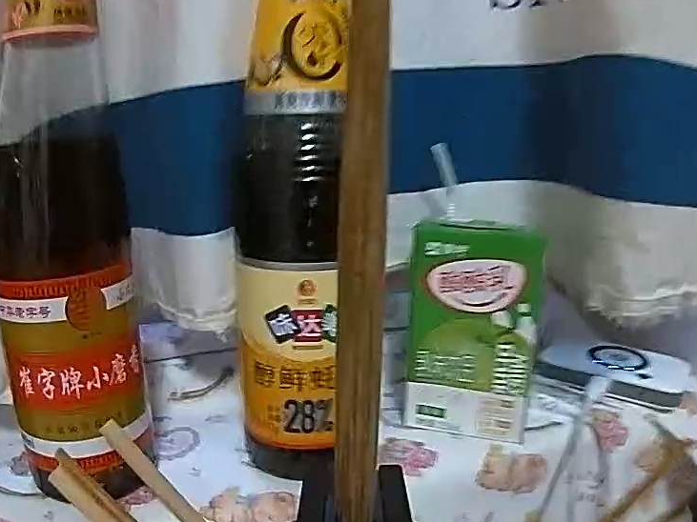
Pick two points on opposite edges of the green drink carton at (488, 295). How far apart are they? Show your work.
True size ≈ 6.5 cm
Edge pixels: (409, 288), (541, 300)
Size in pixels = √((541 - 409)² + (300 - 288)²) = 133 px
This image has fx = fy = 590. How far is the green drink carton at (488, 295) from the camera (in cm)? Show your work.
Distance = focal length · true size / size in pixels = 590 · 6.5 / 133 = 28.8 cm
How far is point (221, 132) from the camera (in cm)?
23.2
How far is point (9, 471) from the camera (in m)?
0.246
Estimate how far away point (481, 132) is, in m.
0.294
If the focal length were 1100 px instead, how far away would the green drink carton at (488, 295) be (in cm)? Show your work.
Distance = focal length · true size / size in pixels = 1100 · 6.5 / 133 = 53.8 cm
